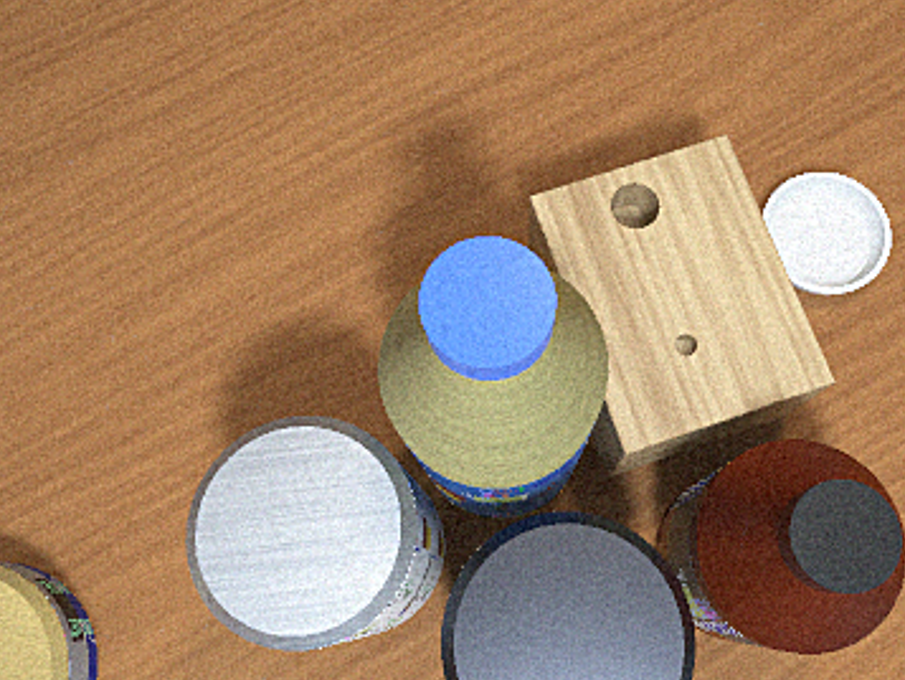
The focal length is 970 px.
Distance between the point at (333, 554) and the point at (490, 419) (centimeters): 6.9
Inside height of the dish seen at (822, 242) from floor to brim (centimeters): 1.0
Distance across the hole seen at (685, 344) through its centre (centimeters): 0.8
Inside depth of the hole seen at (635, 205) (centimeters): 2.2
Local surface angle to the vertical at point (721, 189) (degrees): 90
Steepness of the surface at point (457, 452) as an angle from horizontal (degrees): 64
